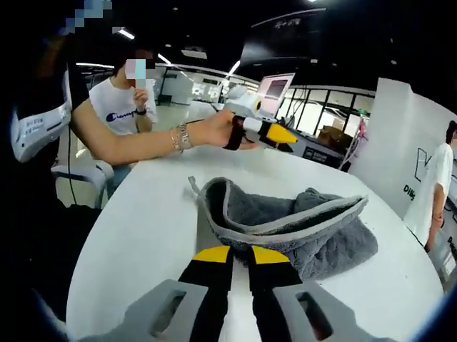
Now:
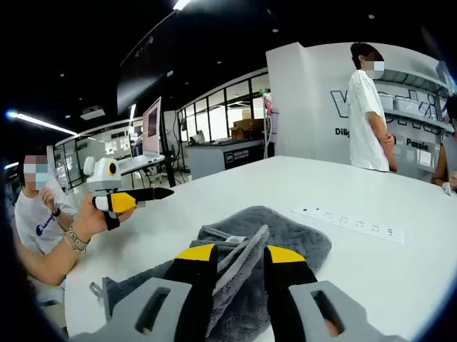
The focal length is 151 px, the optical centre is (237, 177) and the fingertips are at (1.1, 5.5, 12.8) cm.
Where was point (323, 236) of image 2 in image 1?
[376, 241]
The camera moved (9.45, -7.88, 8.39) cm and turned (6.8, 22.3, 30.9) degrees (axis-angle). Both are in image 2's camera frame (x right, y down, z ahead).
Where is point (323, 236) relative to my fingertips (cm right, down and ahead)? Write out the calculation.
In image 1: (376, 241)
Lens distortion: too large to triangulate
Depth ≈ 20.5 cm
Right of the camera ≈ 14.2 cm
Down from the camera ≈ 9.6 cm
Offset = (right, down, depth) - fingertips = (14.2, 9.6, 20.5) - (1.1, 5.5, 12.8) = (13.1, 4.1, 7.7) cm
Between the fingers? no
